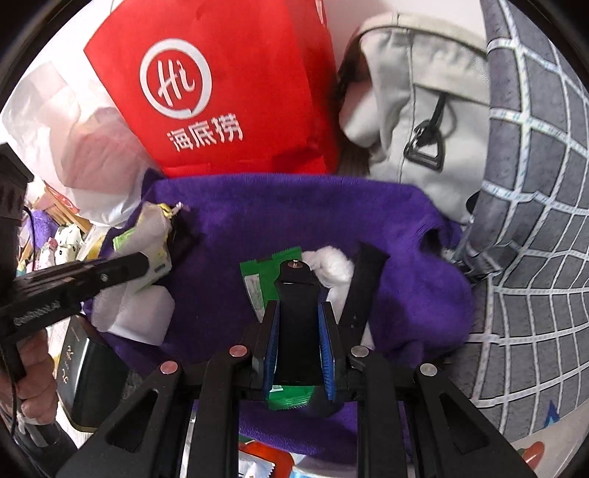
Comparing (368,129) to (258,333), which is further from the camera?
(368,129)

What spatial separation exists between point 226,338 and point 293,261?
0.09 m

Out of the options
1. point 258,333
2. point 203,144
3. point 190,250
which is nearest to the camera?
point 258,333

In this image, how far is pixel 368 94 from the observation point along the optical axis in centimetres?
15.3

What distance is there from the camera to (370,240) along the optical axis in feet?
0.58

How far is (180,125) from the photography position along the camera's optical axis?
17.9 centimetres

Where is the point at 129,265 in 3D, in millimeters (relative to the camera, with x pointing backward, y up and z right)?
(-131, -11, -122)

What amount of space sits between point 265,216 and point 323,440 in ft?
0.64

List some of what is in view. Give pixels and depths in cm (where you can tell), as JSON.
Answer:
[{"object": "grey checked bag", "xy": [534, 239]}, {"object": "grey backpack", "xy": [416, 107], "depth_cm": 13.0}, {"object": "red bag", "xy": [236, 85], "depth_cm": 13.6}]

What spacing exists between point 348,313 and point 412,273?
0.170ft

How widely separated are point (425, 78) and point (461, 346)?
0.18m

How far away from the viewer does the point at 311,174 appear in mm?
199

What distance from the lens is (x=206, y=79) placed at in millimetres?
132

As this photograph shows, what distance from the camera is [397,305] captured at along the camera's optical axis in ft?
0.46

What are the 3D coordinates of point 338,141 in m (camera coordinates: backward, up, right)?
(-0.214, 0.114, 0.041)

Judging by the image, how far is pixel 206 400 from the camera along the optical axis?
0.159 ft

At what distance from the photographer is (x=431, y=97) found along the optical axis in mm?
116

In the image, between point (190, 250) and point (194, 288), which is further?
point (190, 250)
